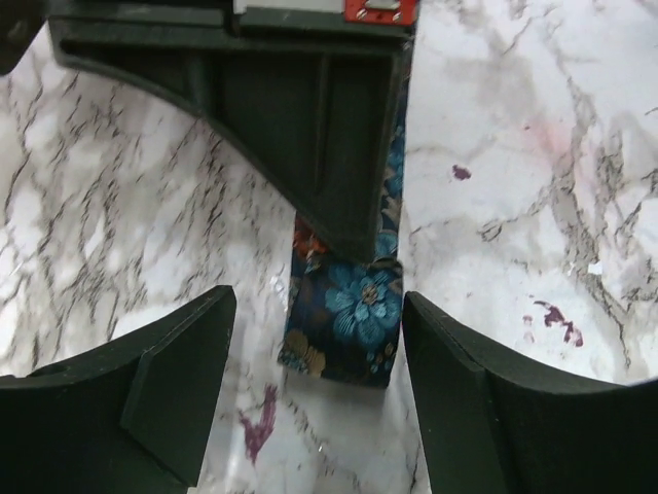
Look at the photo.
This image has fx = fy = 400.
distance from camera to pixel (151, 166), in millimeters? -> 191 mm
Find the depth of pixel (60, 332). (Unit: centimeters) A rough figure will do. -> 16 cm
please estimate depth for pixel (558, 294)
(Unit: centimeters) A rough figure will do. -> 18 cm
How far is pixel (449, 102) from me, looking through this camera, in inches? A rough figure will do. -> 9 in
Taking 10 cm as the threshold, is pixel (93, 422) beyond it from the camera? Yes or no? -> no
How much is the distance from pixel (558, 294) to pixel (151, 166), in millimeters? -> 198 mm
